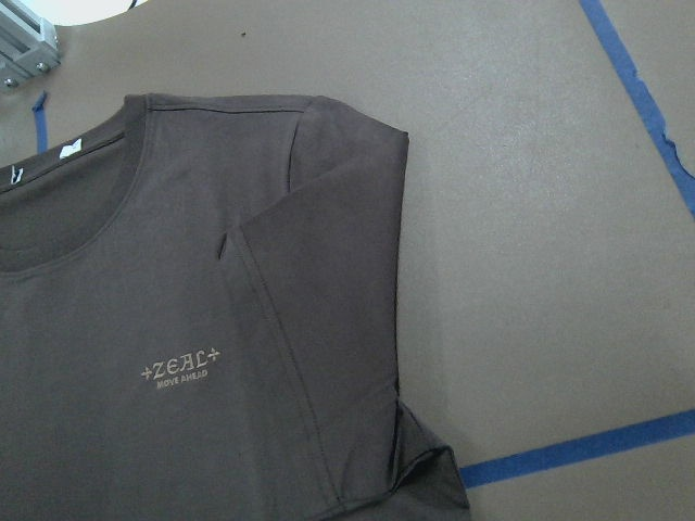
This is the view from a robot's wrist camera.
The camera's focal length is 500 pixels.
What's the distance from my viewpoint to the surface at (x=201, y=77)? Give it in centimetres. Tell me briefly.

Looking through the camera, the surface at (x=201, y=77) is about 37.1 cm away.

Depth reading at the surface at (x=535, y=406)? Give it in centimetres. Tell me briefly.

The depth of the surface at (x=535, y=406) is 24.6 cm.

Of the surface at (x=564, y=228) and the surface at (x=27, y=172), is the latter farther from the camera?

Yes

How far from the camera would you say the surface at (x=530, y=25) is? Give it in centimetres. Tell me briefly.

The camera is separated from the surface at (x=530, y=25) by 30.5 cm.

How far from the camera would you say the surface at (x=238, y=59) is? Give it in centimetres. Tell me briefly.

Measured from the camera, the surface at (x=238, y=59) is 36.6 cm away.

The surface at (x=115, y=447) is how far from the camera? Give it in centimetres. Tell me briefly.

The depth of the surface at (x=115, y=447) is 30.5 cm.

